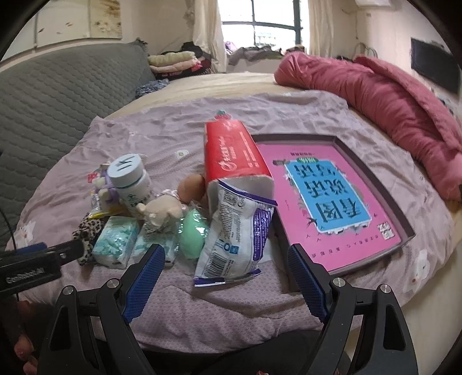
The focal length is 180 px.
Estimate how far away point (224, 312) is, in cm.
16.5
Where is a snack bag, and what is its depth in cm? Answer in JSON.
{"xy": [231, 253], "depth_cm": 16.1}
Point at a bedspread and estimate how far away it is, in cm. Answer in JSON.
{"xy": [183, 318], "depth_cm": 16.2}
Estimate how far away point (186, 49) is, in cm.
188.9
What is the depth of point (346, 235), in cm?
20.7
